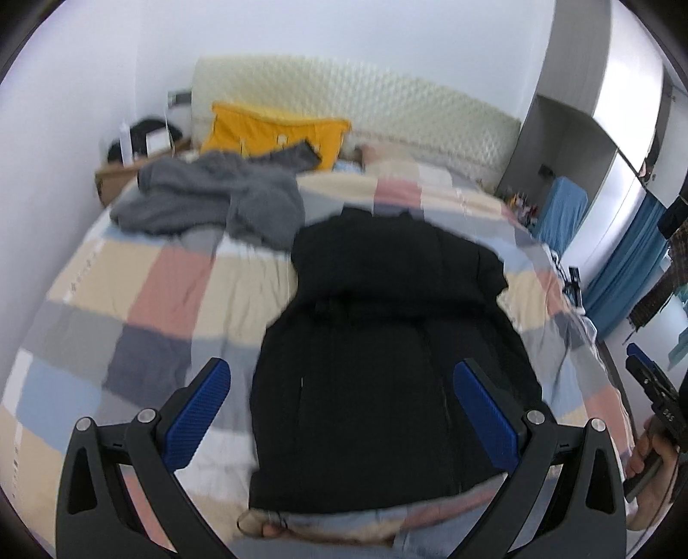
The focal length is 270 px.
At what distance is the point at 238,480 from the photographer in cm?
26.9

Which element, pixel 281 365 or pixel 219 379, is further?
pixel 281 365

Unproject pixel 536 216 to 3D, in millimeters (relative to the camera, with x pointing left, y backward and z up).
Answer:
(-1218, -1277, 417)

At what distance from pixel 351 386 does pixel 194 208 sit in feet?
1.937

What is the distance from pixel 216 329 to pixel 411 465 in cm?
38.5

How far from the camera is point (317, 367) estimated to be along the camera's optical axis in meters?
0.383

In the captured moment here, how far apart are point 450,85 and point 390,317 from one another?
1.303 meters

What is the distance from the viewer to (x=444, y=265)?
48.5 cm

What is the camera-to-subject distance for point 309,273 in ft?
1.537

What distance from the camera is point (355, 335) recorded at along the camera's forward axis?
431mm

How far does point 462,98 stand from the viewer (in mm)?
977

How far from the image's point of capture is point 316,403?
0.333 meters

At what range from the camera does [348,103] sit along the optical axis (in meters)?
1.020

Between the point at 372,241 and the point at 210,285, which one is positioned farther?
the point at 210,285

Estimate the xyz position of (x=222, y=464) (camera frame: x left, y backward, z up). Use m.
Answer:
(0.166, -0.279, -0.255)

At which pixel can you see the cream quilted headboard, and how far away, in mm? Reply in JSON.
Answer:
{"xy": [366, 99], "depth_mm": 1011}

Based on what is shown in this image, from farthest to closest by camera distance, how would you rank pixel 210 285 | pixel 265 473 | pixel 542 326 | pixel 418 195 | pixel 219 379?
pixel 418 195, pixel 542 326, pixel 210 285, pixel 265 473, pixel 219 379

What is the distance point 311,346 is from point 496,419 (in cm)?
36.5
